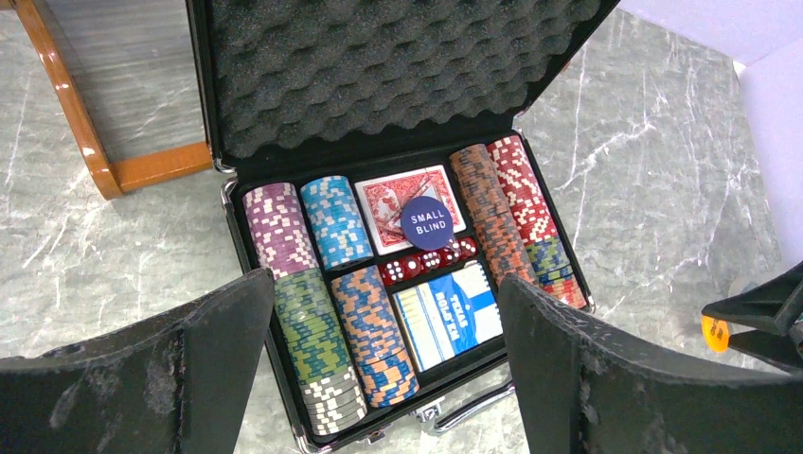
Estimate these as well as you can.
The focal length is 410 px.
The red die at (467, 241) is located 231 millimeters from the end effector's fingertips.
